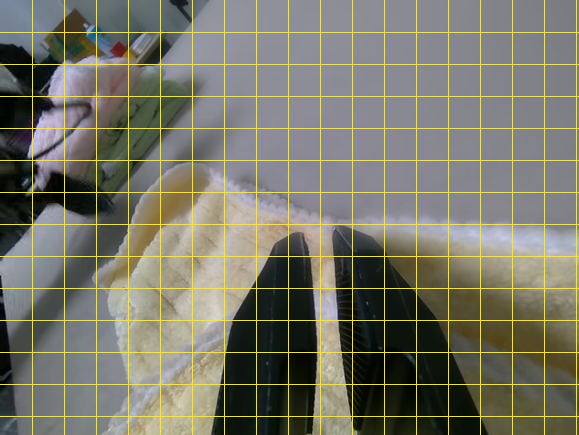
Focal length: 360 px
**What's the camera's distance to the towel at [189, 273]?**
Around 0.183 meters.

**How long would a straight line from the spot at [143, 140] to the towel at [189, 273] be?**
0.259 meters or so.

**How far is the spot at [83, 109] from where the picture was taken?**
0.344 meters or so.

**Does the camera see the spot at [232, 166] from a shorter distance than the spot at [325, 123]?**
nope

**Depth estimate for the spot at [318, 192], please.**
It's roughly 0.177 meters from the lens.

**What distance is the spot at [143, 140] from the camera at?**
Roughly 0.389 meters.

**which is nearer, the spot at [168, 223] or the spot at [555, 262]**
The spot at [555, 262] is the nearer one.

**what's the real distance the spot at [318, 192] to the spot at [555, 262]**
Close to 0.106 meters.

